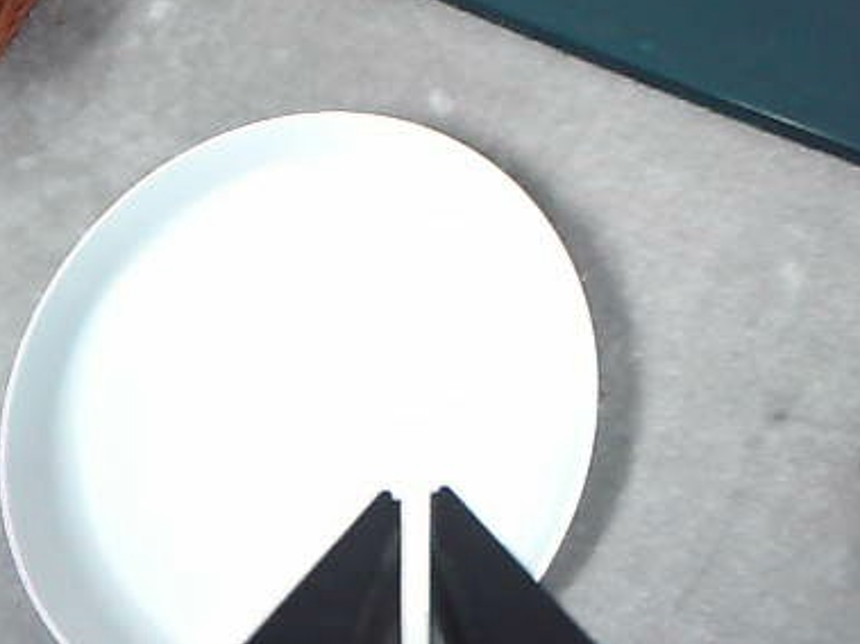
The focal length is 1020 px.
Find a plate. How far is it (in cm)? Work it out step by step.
Position in the image: (325, 314)
Edge pixels: (4, 425), (595, 393)
Size in pixels = sqrt((595 - 4)^2 + (425 - 393)^2) = 592 px
Physical size: about 18.4 cm
Distance from the camera = focal length * physical size / size in pixels = 1020 * 18.4 / 592 = 31.7 cm
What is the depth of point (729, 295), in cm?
29.3
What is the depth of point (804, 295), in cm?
28.7
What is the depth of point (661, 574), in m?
0.272
